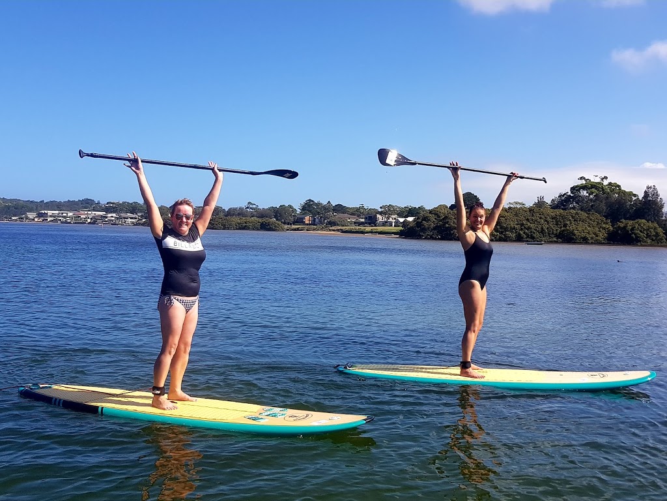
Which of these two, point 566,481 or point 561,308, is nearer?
point 566,481

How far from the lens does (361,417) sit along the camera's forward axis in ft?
24.7

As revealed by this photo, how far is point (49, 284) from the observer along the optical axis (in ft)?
81.7

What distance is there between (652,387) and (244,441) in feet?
25.0

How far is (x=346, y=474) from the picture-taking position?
6.49m

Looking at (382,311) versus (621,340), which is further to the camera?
(382,311)

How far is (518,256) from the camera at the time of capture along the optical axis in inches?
2594

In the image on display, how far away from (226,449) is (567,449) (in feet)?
14.4

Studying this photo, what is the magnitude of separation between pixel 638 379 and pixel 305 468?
6813 mm

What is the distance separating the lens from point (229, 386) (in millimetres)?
9820

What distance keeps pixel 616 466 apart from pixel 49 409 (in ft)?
25.3

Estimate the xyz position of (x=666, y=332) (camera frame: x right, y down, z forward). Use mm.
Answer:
(9900, 2434, 16938)

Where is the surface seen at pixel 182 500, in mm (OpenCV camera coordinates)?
(-1535, 2532, 5766)

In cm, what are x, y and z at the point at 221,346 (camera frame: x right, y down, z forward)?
(-261, 221, 1320)

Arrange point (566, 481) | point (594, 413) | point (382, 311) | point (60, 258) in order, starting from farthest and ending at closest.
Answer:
1. point (60, 258)
2. point (382, 311)
3. point (594, 413)
4. point (566, 481)

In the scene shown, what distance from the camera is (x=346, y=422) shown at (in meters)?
7.40

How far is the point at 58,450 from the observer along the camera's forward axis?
273 inches

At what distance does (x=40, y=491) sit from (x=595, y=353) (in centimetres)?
1225

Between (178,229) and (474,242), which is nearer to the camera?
(178,229)

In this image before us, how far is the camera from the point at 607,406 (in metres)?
9.29

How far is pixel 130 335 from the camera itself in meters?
14.1

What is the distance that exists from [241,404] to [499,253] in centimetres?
6869

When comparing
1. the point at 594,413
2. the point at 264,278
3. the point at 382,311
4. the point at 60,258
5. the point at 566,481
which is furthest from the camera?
the point at 60,258
